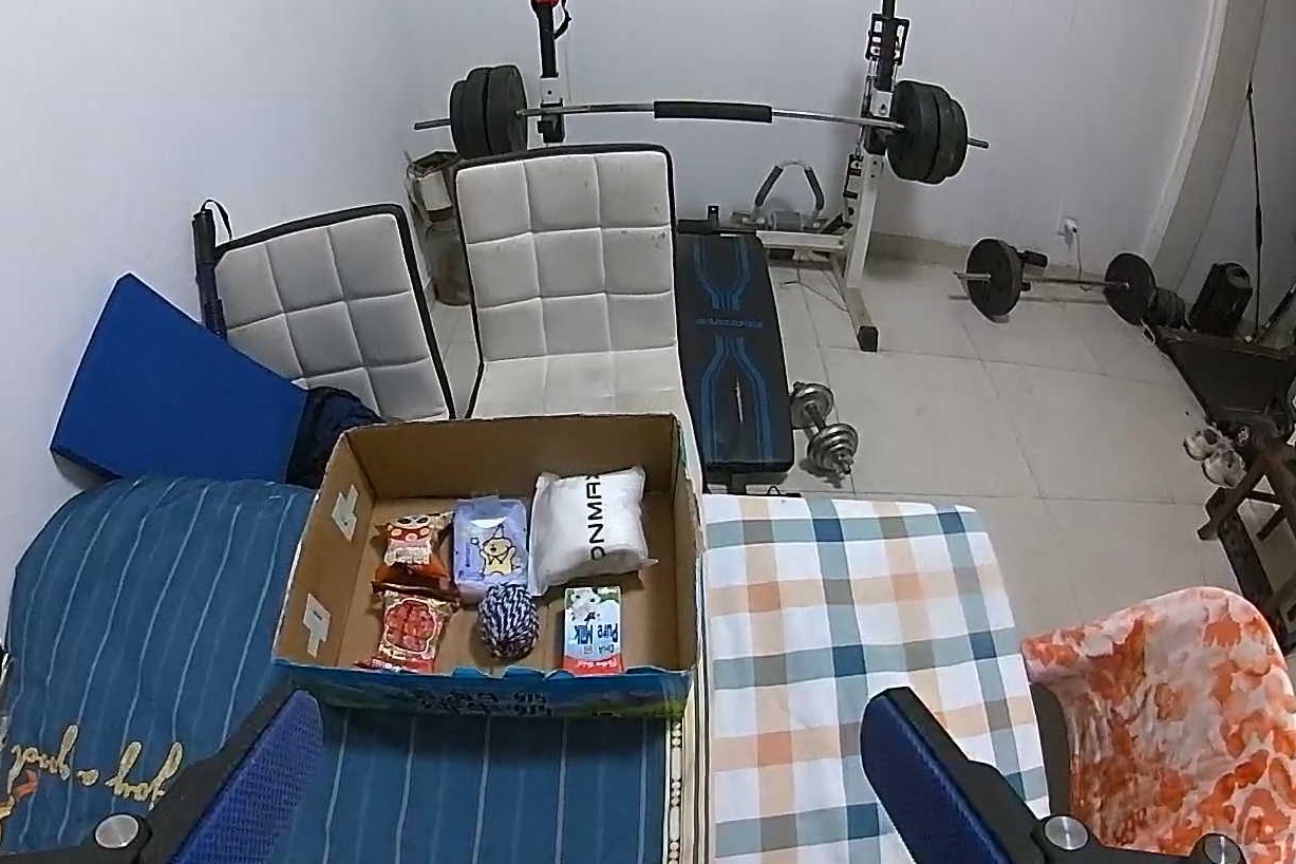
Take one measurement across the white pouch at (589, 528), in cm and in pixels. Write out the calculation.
Physical span ≈ 10.4 cm
Edge pixels: (529, 536), (641, 523)
Span in the image = √((641 − 529)² + (536 − 523)²) = 113 px
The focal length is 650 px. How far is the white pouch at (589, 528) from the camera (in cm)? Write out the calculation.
Distance from the camera = focal length × physical span ÷ span in the image = 650 × 10.4 ÷ 113 = 59.8 cm
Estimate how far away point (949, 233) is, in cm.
204.4
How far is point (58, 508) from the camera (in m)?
0.665
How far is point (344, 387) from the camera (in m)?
1.149
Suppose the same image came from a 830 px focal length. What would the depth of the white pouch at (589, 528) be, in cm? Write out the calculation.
Distance from the camera = focal length × physical span ÷ span in the image = 830 × 10.4 ÷ 113 = 76.4 cm
